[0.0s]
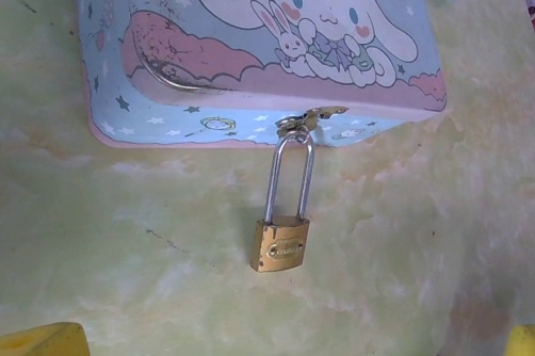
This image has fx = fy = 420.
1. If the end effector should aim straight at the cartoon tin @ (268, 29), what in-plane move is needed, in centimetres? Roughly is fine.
1 cm left, 5 cm up
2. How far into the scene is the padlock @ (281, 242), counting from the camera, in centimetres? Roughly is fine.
21 cm
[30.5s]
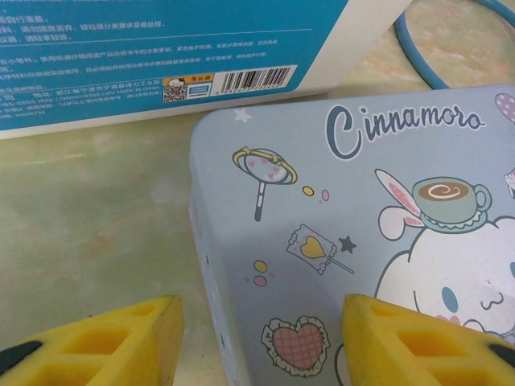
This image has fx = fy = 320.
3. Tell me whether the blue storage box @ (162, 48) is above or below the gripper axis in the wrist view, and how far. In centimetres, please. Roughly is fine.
6 cm up
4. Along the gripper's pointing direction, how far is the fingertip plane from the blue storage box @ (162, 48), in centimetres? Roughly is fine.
7 cm
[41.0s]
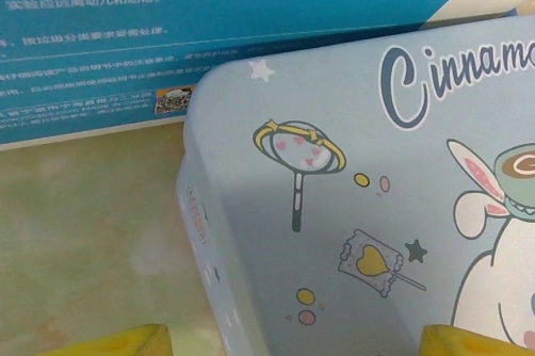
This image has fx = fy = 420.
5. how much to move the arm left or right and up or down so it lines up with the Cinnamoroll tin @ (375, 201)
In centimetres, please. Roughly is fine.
2 cm right, 2 cm up
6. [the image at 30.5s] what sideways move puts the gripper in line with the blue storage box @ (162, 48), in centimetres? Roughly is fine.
4 cm left
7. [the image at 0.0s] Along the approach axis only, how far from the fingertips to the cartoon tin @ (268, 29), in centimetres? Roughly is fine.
10 cm
